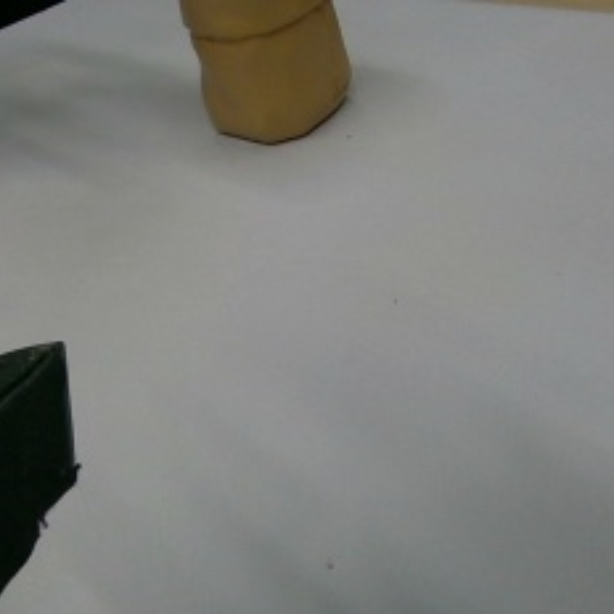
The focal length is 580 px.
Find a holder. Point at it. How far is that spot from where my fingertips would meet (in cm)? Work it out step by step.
Where the fingertips would meet: at (338, 350), depth ≈ 11.2 cm
Holder: at (268, 67), depth ≈ 27.9 cm
Forward = object depth - fingertip depth = 27.9 - 11.2 = 16.7 cm
Right of the fingertips ≈ -2.1 cm
Down from the fingertips ≈ -12.8 cm
Straight-line distance = √(forward² + right² + down²) = √(16.7² + (-2.1)² + (-12.8)²) = 21.1 cm
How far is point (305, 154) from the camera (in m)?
0.297
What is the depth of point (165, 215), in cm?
28.0
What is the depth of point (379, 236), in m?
0.241
